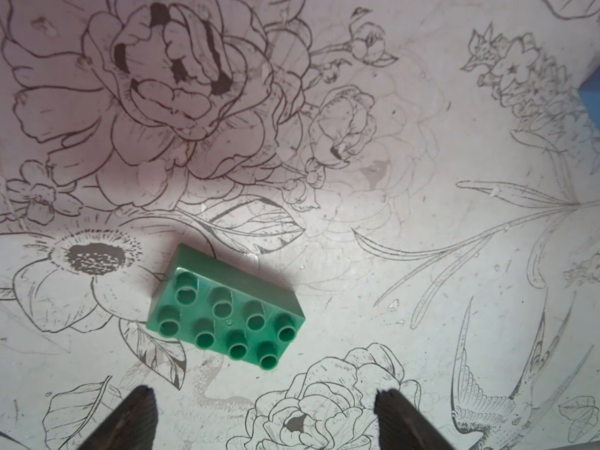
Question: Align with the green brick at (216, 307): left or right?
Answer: Pretty sure it's left.

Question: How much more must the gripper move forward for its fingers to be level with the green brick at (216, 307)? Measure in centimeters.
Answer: About 4.3 cm along the axis.

